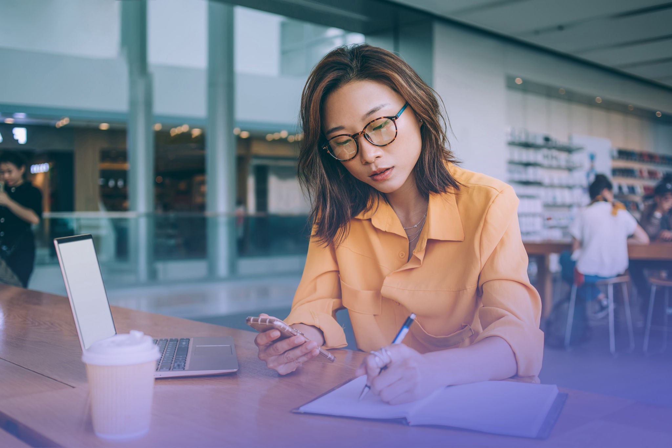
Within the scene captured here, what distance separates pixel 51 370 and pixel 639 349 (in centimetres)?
429

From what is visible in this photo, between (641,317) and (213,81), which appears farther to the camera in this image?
(213,81)

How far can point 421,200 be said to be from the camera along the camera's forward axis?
1.26 metres

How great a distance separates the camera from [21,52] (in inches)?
218

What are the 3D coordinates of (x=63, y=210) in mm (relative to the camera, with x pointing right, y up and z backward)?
(-3465, 175, -7098)

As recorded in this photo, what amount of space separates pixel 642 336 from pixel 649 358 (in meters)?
0.80

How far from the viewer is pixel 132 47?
7.57 meters

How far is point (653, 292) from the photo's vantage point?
14.8 ft

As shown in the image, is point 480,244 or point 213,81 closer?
point 480,244

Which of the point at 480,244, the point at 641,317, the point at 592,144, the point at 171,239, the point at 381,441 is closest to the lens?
the point at 381,441

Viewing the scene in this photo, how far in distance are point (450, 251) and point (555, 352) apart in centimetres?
333

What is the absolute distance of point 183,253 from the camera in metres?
7.12

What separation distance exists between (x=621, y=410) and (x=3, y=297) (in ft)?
6.68

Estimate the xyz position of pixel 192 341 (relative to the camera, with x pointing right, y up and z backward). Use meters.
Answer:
(-0.31, -0.26, -1.22)

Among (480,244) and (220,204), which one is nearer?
(480,244)

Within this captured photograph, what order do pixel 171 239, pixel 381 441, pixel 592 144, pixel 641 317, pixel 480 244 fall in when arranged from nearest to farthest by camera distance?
pixel 381 441 < pixel 480 244 < pixel 641 317 < pixel 171 239 < pixel 592 144

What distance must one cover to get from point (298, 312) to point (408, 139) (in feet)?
1.39

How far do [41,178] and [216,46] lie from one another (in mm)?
2985

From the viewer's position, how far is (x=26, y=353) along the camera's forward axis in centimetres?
119

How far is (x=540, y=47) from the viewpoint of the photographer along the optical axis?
7.23 metres

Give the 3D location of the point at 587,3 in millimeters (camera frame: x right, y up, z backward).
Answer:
(2555, 2237, -5672)

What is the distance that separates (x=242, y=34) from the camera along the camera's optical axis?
8.20 metres

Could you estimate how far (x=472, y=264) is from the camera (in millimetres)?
1068
